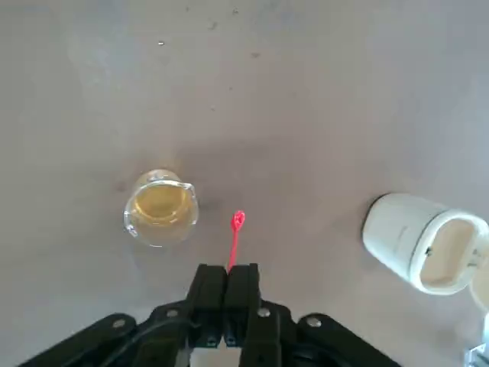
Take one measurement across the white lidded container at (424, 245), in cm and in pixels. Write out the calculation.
Actual size ~ 12.9 cm
Edge pixels: (415, 287), (441, 205)
Size in the image = sqrt((441 - 415)**2 + (287 - 205)**2) = 86 px
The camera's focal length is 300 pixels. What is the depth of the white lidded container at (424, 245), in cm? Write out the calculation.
Depth = focal length * actual size / size in the image = 300 * 12.9 / 86 = 45.0 cm
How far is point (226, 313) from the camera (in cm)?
10.4
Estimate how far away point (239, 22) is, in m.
0.389
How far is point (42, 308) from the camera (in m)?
0.404
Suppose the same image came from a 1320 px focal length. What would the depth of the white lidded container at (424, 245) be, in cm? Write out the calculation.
Depth = focal length * actual size / size in the image = 1320 * 12.9 / 86 = 198.0 cm
